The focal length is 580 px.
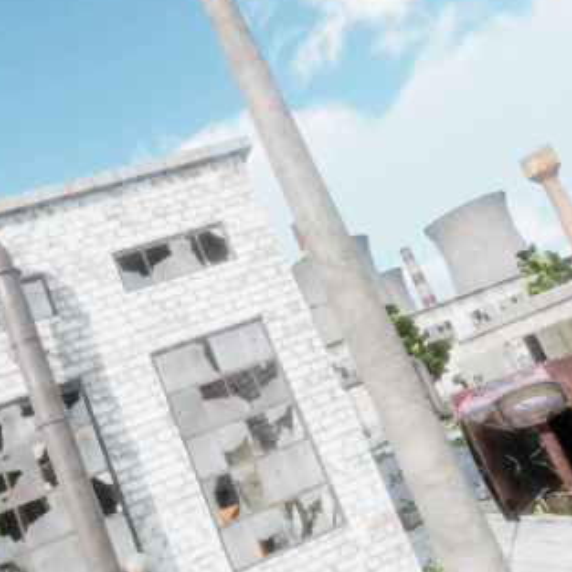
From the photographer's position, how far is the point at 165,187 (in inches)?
563

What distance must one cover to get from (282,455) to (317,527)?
2.31 metres

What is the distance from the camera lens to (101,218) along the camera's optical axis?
13.5m

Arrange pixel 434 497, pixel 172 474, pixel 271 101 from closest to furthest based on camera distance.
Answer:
pixel 434 497 < pixel 271 101 < pixel 172 474

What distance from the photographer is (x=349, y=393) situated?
5900cm

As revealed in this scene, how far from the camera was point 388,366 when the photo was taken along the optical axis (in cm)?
456

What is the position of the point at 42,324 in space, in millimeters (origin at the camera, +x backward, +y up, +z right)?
(-12158, -831, -5366)

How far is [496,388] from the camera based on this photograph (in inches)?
713

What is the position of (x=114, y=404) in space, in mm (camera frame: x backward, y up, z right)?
(-12078, -2581, -3746)

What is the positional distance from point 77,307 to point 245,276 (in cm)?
405

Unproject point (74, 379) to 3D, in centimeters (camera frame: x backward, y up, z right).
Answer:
(-1203, -203, -463)

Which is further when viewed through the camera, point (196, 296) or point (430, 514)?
point (196, 296)

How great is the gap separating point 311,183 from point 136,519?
9223 millimetres

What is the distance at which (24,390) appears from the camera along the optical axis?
37.9 feet

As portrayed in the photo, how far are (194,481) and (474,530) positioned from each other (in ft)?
29.0

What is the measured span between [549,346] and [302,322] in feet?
65.5

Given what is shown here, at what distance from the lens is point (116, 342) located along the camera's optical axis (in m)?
12.6

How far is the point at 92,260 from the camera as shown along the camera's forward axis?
1305 centimetres

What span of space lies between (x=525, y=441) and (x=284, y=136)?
12744 mm

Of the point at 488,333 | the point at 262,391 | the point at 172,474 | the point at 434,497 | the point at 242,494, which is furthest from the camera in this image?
the point at 488,333

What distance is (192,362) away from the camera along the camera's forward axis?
954 inches

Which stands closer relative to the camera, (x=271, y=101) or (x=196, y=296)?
(x=271, y=101)

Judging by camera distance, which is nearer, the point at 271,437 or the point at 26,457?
the point at 271,437
